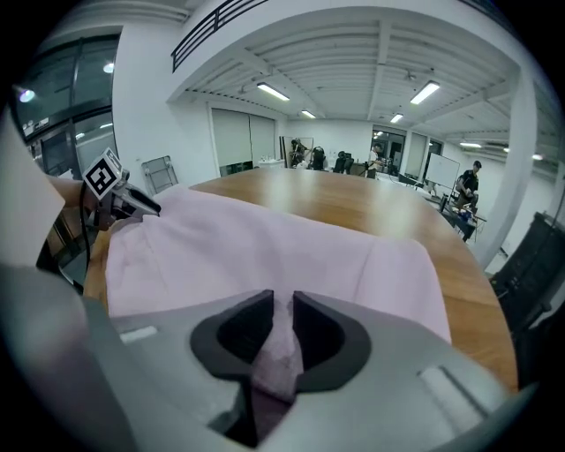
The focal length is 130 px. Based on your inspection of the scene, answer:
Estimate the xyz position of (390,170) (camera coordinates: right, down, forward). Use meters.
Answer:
(4.809, -2.494, 4.765)

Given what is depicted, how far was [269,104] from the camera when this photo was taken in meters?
3.869

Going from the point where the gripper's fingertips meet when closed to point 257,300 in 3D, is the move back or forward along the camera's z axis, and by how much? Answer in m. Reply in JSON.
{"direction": "back", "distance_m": 0.023}

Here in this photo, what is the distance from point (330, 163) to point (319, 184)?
6.115 m

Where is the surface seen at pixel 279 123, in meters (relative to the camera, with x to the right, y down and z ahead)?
(-0.184, -4.722, 5.193)

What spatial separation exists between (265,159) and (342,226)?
4.800 m

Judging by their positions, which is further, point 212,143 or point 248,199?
point 212,143

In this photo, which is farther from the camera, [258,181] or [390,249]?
[258,181]

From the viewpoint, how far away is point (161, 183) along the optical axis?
7.260ft

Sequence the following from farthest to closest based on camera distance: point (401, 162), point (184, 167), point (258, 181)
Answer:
point (401, 162), point (184, 167), point (258, 181)

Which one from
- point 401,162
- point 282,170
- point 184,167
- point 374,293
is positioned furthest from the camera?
point 401,162

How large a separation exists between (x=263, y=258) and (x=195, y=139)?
158.05 inches

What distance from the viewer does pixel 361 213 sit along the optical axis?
0.892ft

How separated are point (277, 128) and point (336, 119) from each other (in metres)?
2.643

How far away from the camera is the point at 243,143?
166.64 inches

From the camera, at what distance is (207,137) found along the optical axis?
292.7cm

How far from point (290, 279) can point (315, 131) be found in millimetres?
6805

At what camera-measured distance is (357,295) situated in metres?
0.110

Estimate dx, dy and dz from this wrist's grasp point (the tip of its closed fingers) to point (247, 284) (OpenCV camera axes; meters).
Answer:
(-0.031, 0.009, 0.025)

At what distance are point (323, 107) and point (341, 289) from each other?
19.746ft

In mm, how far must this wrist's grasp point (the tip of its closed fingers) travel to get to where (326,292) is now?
57

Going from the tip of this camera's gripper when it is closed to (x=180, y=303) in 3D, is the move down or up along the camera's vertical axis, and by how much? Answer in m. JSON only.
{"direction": "down", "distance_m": 0.030}

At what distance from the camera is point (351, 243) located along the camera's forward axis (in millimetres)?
167

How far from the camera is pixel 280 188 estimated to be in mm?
428

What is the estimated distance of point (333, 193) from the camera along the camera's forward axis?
0.383 metres

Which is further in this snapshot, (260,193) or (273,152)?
(273,152)

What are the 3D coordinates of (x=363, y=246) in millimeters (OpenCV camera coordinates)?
(107, 27, 162)
